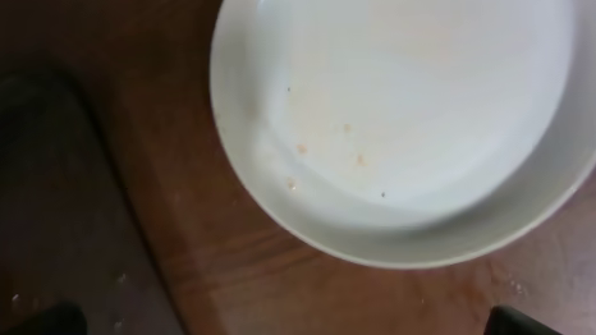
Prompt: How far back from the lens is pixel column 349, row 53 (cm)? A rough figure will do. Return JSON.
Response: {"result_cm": 23}

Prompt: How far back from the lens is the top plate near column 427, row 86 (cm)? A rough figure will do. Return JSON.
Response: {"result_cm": 22}

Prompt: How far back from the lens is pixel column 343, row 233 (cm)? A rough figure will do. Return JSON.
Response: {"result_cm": 23}

